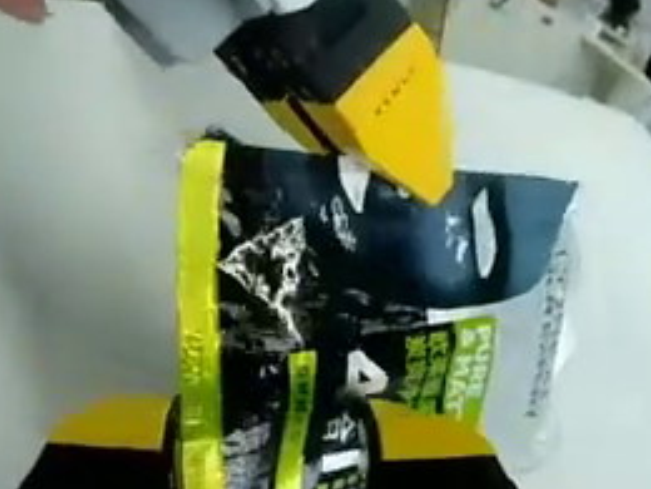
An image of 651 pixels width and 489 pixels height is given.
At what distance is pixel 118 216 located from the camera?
20.2 cm

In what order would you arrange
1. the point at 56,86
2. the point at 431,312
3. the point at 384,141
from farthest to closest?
the point at 56,86 > the point at 431,312 > the point at 384,141

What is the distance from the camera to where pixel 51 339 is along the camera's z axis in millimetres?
151

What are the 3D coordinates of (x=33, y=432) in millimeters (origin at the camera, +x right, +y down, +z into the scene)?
(-80, 57, 127)

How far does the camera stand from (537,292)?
0.162m

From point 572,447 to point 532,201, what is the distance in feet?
0.418

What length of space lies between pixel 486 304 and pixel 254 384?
74 millimetres

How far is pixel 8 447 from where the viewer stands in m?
0.120

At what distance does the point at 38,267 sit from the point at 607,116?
884 mm

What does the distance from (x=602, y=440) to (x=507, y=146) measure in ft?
0.963

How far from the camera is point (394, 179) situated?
0.406 ft

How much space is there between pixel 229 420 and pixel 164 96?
0.224m

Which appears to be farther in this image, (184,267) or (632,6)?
(632,6)

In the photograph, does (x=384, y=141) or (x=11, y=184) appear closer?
(x=384, y=141)

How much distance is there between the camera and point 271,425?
4.45 inches

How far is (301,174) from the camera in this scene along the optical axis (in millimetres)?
118

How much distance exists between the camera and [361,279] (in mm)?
127

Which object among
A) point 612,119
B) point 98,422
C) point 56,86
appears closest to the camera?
point 98,422

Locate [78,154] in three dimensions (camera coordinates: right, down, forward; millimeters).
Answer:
(-111, -38, 217)

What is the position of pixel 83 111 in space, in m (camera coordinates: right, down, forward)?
(-0.122, -0.065, 0.241)

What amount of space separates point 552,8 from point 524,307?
2624 millimetres

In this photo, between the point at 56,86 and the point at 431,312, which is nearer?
the point at 431,312

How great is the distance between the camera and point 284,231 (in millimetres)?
116
